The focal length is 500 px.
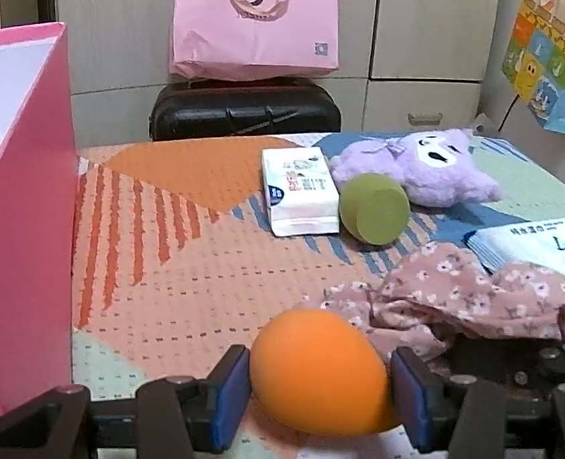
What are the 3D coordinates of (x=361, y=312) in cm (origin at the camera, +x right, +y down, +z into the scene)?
(2.8, 2.9, 17.2)

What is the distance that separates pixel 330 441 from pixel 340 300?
54 millimetres

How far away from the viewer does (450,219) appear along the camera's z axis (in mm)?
314

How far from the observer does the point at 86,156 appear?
367mm

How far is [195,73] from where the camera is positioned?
89.6cm

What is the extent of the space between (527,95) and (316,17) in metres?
0.454

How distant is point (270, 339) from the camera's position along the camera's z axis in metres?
0.146

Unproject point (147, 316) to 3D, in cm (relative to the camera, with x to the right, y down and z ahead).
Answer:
(-6.4, 4.0, 22.8)

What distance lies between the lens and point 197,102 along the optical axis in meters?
0.885

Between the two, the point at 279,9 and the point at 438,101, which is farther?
the point at 438,101

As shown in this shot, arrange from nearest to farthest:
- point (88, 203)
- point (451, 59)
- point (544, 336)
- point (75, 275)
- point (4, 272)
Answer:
point (4, 272) < point (544, 336) < point (75, 275) < point (88, 203) < point (451, 59)

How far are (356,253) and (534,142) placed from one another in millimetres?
975

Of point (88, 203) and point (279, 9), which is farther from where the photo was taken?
point (279, 9)

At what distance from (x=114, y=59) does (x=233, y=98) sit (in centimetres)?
28.9

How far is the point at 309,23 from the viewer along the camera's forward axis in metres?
0.892

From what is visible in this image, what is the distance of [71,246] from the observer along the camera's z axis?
0.863 feet

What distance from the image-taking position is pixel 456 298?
0.511 ft

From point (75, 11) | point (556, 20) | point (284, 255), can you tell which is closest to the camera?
point (284, 255)

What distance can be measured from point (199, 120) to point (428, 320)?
0.773 m

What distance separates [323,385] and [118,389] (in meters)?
0.097

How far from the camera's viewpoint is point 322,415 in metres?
0.137

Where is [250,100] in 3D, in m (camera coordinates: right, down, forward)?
(-0.060, -0.238, 0.897)
